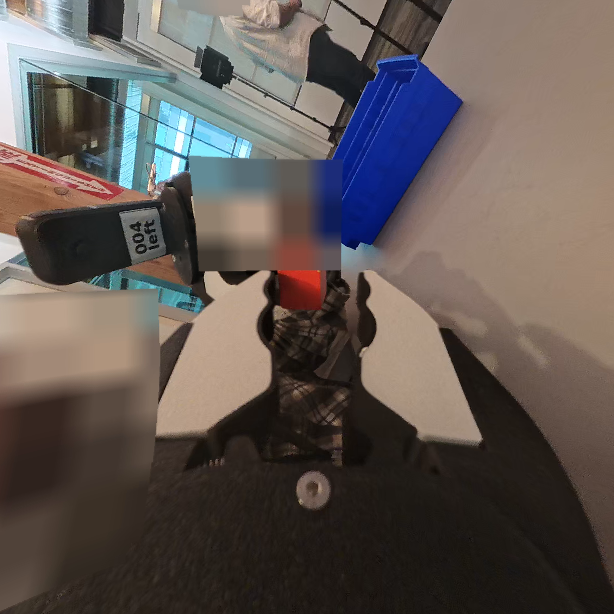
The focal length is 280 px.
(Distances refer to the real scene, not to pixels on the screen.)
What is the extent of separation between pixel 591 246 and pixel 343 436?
1.125ft

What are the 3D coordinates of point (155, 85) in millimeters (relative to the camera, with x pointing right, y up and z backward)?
(-2053, 3018, -3801)

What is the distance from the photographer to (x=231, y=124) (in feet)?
14.032

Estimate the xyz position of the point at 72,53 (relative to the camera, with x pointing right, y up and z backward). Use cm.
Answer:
(-167.9, 182.8, -202.2)

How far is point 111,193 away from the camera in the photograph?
80.4cm

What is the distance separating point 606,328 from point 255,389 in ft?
0.826

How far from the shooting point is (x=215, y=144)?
4.456m

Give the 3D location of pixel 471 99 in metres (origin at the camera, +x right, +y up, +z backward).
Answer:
(0.240, 0.301, -0.389)

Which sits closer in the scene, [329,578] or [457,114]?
[329,578]

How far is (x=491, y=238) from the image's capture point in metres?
0.298

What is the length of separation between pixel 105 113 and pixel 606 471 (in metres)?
5.001

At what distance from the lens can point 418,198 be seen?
446mm

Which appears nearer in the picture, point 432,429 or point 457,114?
point 432,429

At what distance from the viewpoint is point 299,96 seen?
13.902 feet

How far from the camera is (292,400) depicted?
42.5 centimetres

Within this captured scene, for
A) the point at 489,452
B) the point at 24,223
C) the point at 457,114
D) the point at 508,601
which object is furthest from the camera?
the point at 457,114

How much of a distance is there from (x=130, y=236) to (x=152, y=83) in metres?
5.039

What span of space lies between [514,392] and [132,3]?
5532 millimetres

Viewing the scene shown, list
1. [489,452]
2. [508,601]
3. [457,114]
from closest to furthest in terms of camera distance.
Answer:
[508,601]
[489,452]
[457,114]

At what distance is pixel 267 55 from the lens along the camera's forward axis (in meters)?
1.859

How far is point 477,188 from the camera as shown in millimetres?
336

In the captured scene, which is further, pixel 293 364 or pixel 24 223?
pixel 293 364

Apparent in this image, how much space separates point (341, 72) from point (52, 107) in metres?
3.152
